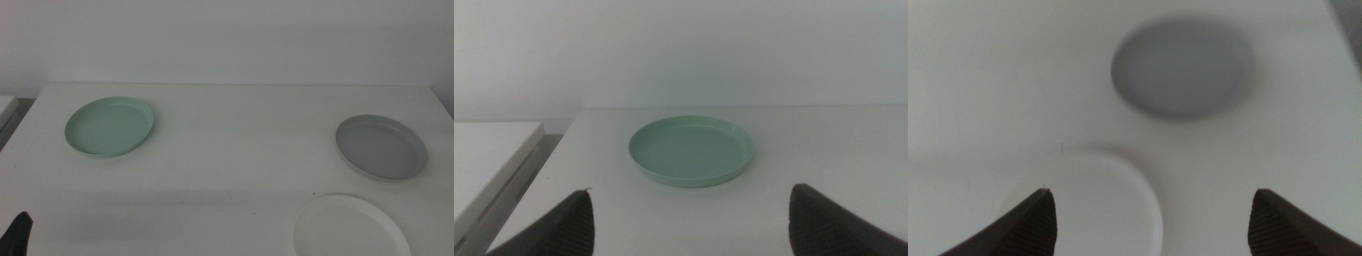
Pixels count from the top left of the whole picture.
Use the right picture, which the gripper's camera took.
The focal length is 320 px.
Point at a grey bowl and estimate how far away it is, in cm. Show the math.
Location: (1181, 67)
Edge pixels: (1111, 69), (1254, 69)
Span in pixels = 1254 - 1111 = 143 px
Physical span ≈ 19.2 cm
Distance = focal length × physical span / span in pixels = 320 × 19.2 / 143 = 43.0 cm
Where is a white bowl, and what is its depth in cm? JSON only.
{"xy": [1103, 209], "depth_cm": 35.7}
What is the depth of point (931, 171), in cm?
42.0
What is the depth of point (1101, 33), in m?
0.50
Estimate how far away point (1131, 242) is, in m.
0.34
